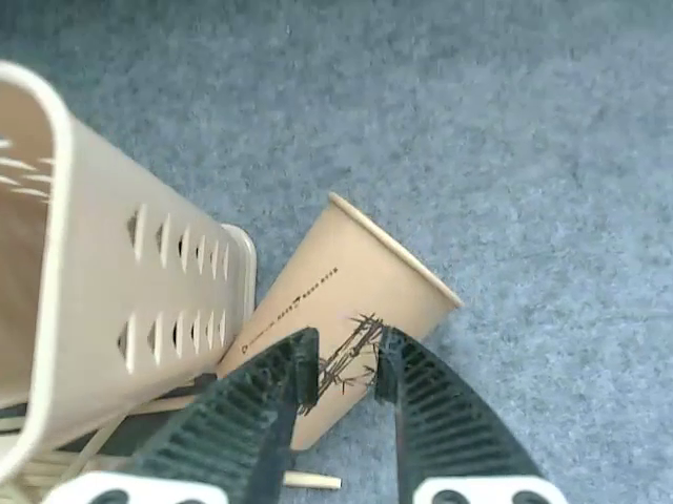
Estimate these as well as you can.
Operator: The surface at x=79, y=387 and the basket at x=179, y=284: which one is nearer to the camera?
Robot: The surface at x=79, y=387, by the look of it.
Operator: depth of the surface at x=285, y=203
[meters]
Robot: Its depth is about 0.247 meters.
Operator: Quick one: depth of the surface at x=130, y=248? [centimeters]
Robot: The depth is 11.1 centimeters.
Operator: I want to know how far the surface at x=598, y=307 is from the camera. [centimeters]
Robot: Depth: 23.7 centimeters.
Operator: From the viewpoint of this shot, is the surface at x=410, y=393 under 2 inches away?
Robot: no
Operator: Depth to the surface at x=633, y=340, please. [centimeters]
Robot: 23.5 centimeters from the camera.
